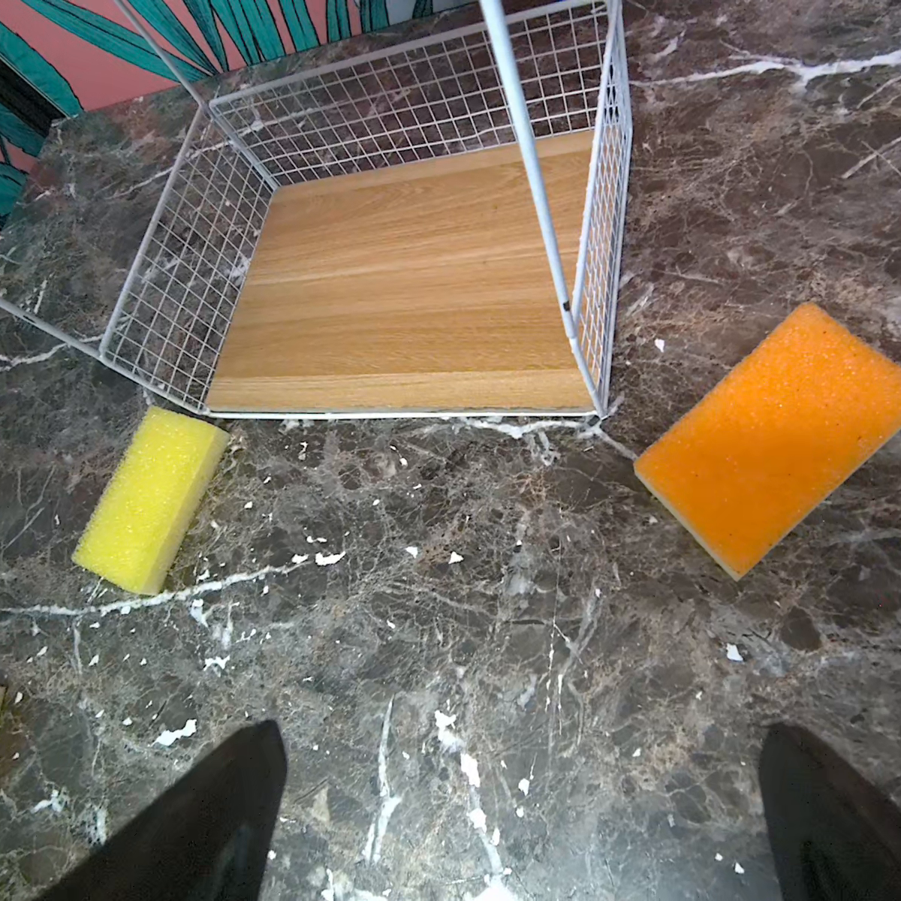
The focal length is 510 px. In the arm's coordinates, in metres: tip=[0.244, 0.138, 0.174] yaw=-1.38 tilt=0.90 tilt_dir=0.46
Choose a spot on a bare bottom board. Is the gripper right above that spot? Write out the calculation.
Bare bottom board: at (411, 297)
Going straight down, the gripper lands at: (622, 714)
Offset right in the picture ~ -0.117 m
Offset up in the picture ~ 0.239 m
Picture right, in the arm's axes = (cos(yaw), sin(yaw)) = (cos(-1.38), sin(-1.38)) = (0.190, -0.982)
Picture up, in the arm's axes = (-sin(yaw), cos(yaw)) = (0.982, 0.190)
Move = offset right * picture right + offset up * picture up = -0.117 * (0.190, -0.982) + 0.239 * (0.982, 0.190) = (0.212, 0.160) m
New position = tip + move = (0.244, 0.138) + (0.212, 0.160) = (0.456, 0.298) m
Distance to move = sqrt(0.212**2 + 0.160**2) = 0.266 m
Lined up (within 0.02 m)? 0.266 >= 0.02, so no
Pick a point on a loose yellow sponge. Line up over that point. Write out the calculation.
Loose yellow sponge: at (150, 500)
Going straight down, the gripper lands at: (622, 714)
Offset right in the picture ~ -0.311 m
Offset up in the picture ~ 0.126 m
Picture right, in the arm's axes = (cos(yaw), sin(yaw)) = (cos(-1.38), sin(-1.38)) = (0.190, -0.982)
Picture up, in the arm's axes = (-sin(yaw), cos(yaw)) = (0.982, 0.190)
Move = offset right * picture right + offset up * picture up = -0.311 * (0.190, -0.982) + 0.126 * (0.982, 0.190) = (0.065, 0.329) m
New position = tip + move = (0.244, 0.138) + (0.065, 0.329) = (0.309, 0.467) m
Distance to move = sqrt(0.065**2 + 0.329**2) = 0.335 m
Lined up before moving (within 0.02 m)? 0.335 >= 0.02, so no
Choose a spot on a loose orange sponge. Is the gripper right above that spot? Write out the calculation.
Loose orange sponge: at (784, 436)
Going straight down, the gripper lands at: (622, 714)
Offset right in the picture ~ 0.089 m
Offset up in the picture ~ 0.112 m
Picture right, in the arm's axes = (cos(yaw), sin(yaw)) = (cos(-1.38), sin(-1.38)) = (0.190, -0.982)
Picture up, in the arm's axes = (-sin(yaw), cos(yaw)) = (0.982, 0.190)
Move = offset right * picture right + offset up * picture up = 0.089 * (0.190, -0.982) + 0.112 * (0.982, 0.190) = (0.127, -0.066) m
New position = tip + move = (0.244, 0.138) + (0.127, -0.066) = (0.371, 0.072) m
Distance to move = sqrt(0.127**2 + (-0.066)**2) = 0.143 m
Lined up (within 0.02 m)? 0.143 >= 0.02, so no
